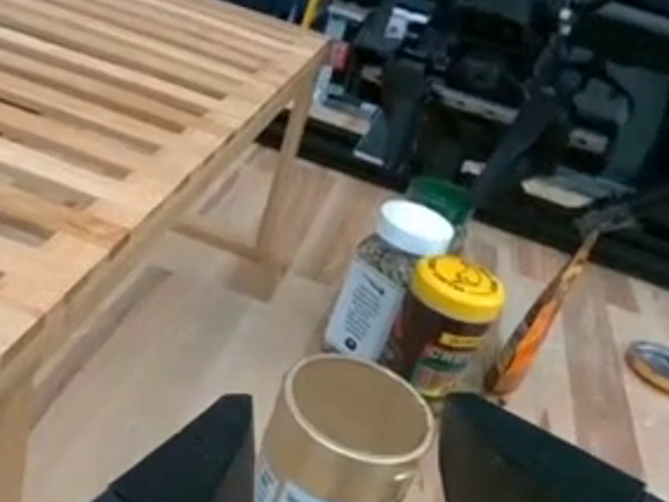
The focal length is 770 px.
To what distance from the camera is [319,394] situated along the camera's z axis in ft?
1.029

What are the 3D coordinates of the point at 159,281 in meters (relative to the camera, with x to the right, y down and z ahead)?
(-0.131, 0.023, 0.557)

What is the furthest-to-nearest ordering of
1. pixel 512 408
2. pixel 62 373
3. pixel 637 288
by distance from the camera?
pixel 637 288, pixel 512 408, pixel 62 373

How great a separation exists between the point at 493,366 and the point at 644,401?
12.2 centimetres

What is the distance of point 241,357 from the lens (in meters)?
0.508

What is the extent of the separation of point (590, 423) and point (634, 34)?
69.6cm

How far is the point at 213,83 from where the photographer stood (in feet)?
1.223

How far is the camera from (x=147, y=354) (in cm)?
47.8

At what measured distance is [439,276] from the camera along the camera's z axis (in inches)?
15.67

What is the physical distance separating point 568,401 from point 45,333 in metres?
0.416

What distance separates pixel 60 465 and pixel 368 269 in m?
0.208

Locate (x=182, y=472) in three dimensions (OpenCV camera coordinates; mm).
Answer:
(-15, 22, 74)

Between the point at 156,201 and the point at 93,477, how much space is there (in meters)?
0.190

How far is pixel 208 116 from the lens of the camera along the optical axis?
335 mm

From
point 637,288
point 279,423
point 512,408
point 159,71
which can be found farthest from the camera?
point 637,288

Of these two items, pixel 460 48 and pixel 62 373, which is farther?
pixel 460 48

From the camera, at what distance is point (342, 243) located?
27.71 inches

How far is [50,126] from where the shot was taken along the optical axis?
10.83 inches

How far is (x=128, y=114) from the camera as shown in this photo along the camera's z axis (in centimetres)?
31.3

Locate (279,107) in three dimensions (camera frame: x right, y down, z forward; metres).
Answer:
(-0.031, -0.076, 0.410)

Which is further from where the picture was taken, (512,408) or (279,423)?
(512,408)

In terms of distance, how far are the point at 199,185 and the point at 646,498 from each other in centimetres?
24.1

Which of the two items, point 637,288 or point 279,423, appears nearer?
point 279,423
